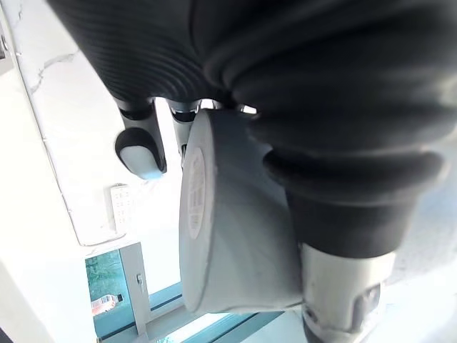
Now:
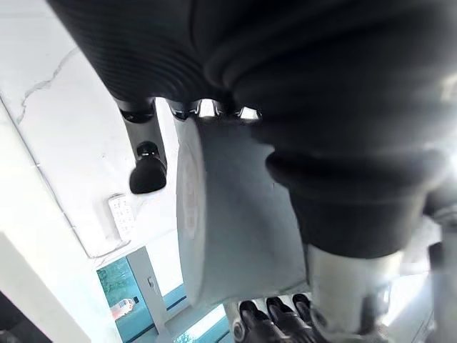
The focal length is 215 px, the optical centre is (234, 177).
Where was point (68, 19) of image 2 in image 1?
on the gripper
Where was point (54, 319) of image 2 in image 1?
[17, 320]
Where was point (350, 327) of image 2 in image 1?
moved
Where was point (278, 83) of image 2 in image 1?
on the gripper
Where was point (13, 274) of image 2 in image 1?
out of view
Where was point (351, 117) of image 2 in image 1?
on the gripper
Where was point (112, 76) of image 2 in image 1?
on the gripper
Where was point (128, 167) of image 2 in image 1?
hidden
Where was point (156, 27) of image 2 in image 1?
on the gripper
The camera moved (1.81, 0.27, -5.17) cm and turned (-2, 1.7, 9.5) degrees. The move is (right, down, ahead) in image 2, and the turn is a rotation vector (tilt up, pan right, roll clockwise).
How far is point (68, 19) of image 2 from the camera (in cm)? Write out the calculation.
Same point in image 1: it moves with the camera, so can't triangulate
Depth: about 5.4 cm
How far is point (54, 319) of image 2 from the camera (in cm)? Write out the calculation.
Same point in image 1: (17, 320)
Lens distortion: too large to triangulate
Depth: about 30.6 cm
